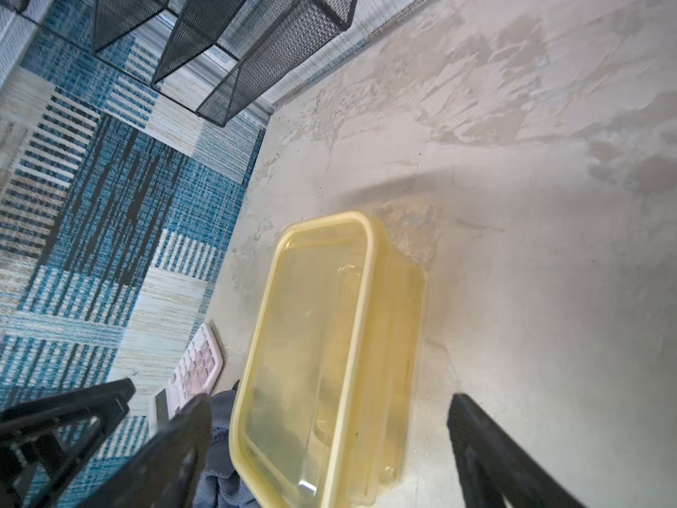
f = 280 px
the surface at (590,221) distance from lens ... 0.155 meters.
distance the surface at (589,205) to the surface at (196,422) ... 0.206 meters.
nearest pick (the surface at (589,205), the surface at (301,195)) ... The surface at (589,205).
distance between the surface at (237,119) and the surface at (590,221) ... 0.645 meters.
the surface at (33,410) depth ... 0.164 meters.
distance from camera to the surface at (146,258) ... 0.524 meters.
